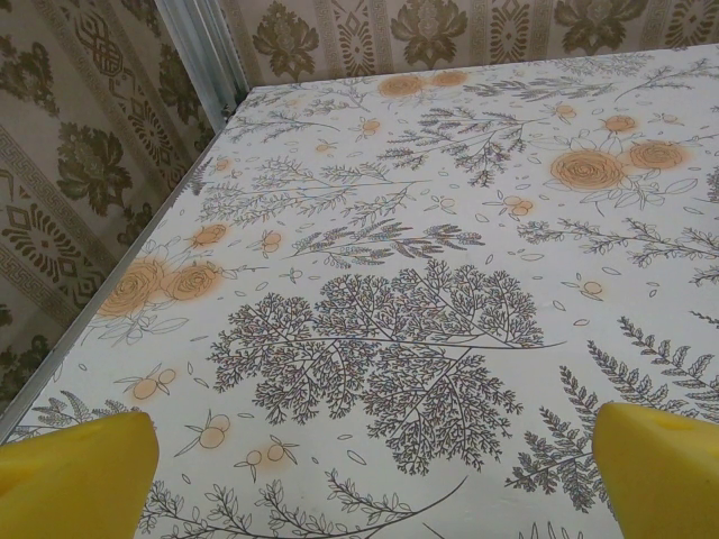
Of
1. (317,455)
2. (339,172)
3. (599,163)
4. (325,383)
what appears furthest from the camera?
(339,172)

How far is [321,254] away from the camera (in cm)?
25.0

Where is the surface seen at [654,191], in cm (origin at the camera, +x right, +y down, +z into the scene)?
(16.0, -4.3, 23.8)

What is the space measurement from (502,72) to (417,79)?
0.071 meters

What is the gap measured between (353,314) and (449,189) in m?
0.107

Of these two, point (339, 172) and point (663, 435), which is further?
point (339, 172)

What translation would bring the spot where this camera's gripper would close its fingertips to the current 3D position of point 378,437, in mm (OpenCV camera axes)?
(4, 32, 79)

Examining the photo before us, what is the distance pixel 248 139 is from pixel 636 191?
0.278 m

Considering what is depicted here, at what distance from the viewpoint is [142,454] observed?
3.53 inches

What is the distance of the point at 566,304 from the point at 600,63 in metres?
0.250

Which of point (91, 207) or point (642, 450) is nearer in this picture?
point (642, 450)

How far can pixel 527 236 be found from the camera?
0.232 meters

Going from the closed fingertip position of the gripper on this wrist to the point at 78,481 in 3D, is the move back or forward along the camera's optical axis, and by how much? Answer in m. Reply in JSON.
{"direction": "back", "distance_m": 0.023}

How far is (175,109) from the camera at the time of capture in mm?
418

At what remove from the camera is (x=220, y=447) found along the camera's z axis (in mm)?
181

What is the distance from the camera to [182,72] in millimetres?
425

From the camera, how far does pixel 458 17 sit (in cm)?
38.6

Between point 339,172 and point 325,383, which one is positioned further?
point 339,172

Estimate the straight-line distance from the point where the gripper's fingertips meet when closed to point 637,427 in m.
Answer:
0.051

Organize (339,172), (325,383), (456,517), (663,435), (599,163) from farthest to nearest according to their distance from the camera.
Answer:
(339,172) → (599,163) → (325,383) → (456,517) → (663,435)

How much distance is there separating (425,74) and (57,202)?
30.7cm

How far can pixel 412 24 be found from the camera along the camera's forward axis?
39.7 cm

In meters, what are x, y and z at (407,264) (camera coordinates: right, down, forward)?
(0.023, -0.003, 0.233)

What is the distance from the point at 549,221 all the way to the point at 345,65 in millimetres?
295

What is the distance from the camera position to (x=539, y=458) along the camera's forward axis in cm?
15.7

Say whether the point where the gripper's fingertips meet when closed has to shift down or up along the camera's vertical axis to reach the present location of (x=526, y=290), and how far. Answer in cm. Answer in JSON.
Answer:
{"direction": "up", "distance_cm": 2.5}

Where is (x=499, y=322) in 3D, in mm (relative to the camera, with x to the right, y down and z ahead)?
(62, 24, 199)
